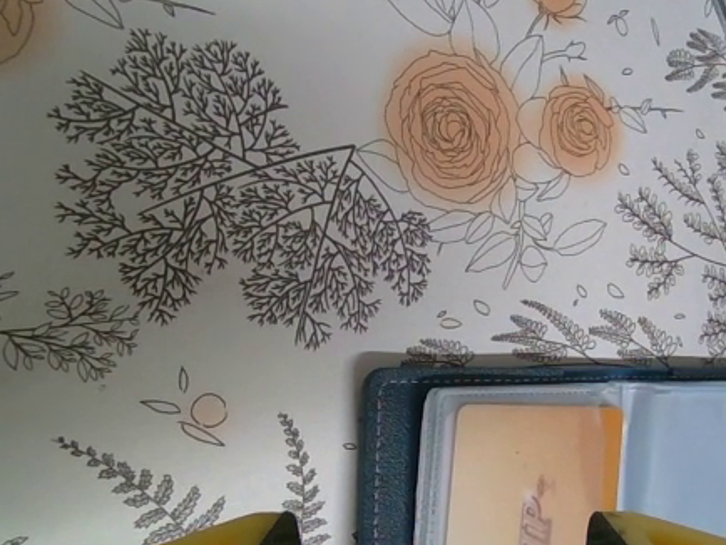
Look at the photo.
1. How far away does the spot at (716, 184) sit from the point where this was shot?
8.2 inches
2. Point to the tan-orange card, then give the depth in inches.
(536, 544), 6.3 inches
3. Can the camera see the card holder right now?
yes
